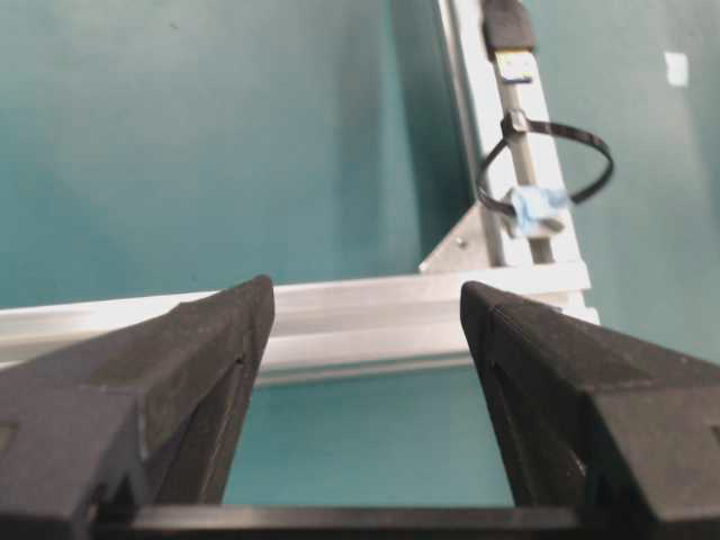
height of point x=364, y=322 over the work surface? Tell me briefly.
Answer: Its height is 2.7 cm.
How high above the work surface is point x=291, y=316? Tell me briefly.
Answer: Its height is 2.8 cm.
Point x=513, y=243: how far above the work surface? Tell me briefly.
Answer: It's 3.0 cm up.
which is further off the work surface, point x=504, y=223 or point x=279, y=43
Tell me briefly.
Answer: Point x=504, y=223 is higher.
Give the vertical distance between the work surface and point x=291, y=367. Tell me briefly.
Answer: It's 2.8 cm up.
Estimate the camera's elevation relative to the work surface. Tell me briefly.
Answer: The camera is at 26.8 cm.
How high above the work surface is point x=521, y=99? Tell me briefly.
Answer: It's 3.9 cm up.
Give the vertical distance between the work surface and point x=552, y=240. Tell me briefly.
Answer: It's 3.0 cm up.
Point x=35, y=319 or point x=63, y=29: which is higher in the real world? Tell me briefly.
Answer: It's point x=35, y=319.
